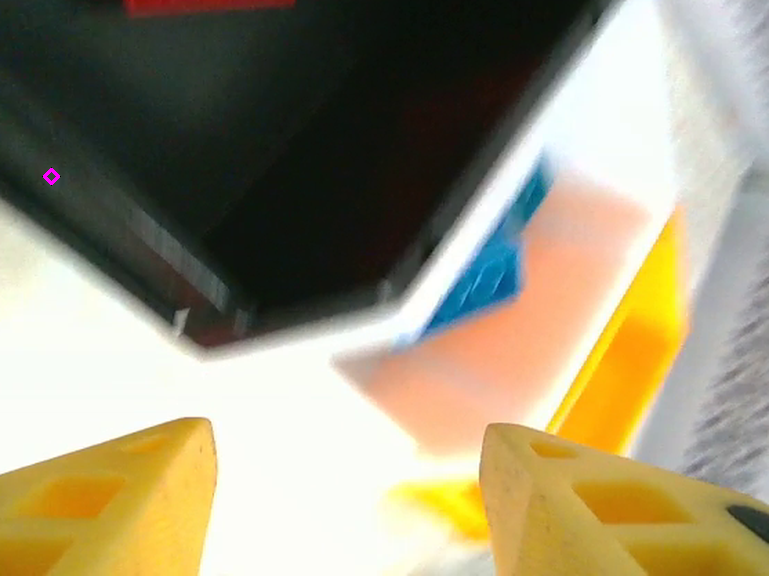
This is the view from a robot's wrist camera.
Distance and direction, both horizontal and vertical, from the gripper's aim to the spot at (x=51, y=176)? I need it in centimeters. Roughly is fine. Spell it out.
Six centimetres to the left, four centimetres up

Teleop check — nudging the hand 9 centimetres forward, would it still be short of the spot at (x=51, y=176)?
No

